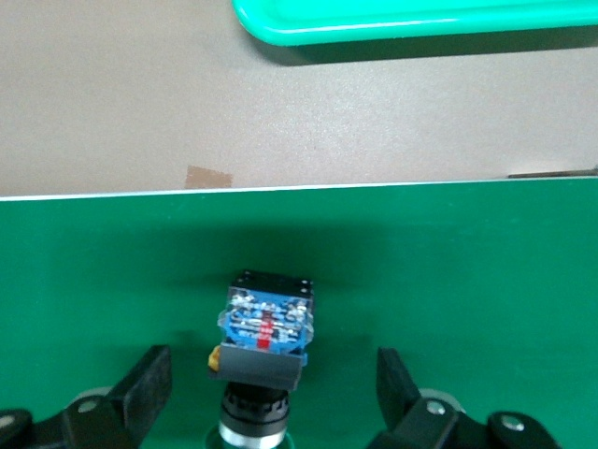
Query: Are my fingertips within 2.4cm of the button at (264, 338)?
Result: no
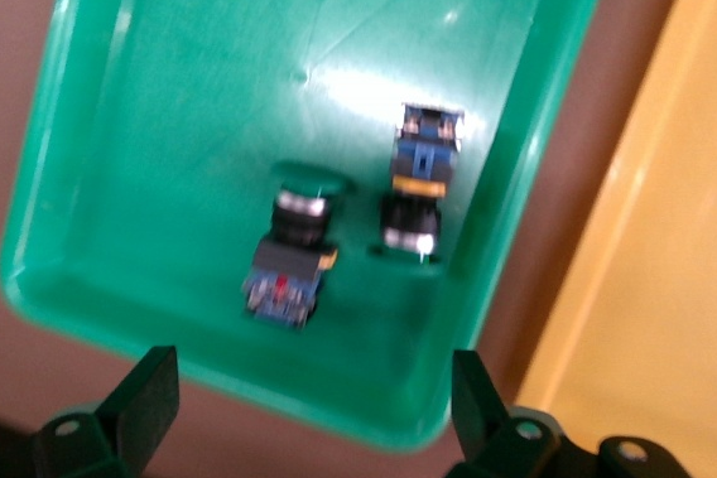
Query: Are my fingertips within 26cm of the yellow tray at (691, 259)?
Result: yes
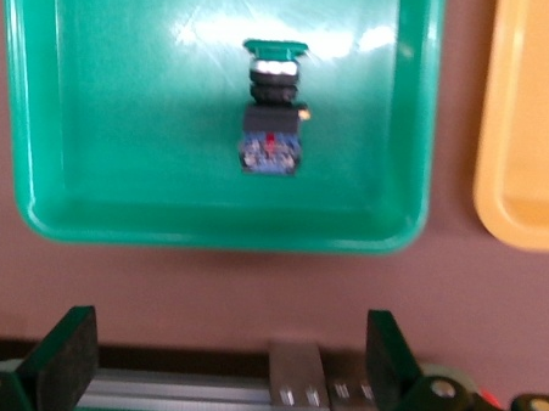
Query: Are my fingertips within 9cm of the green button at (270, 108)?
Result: no
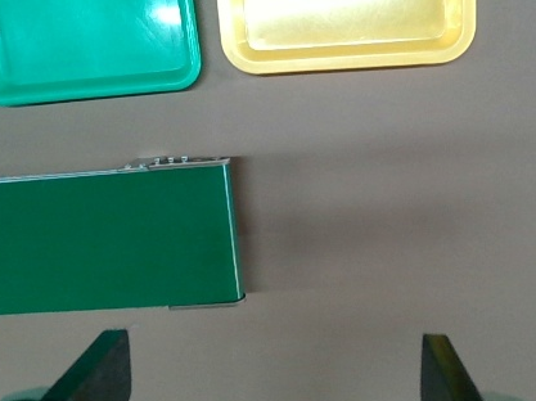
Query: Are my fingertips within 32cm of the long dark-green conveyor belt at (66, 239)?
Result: no
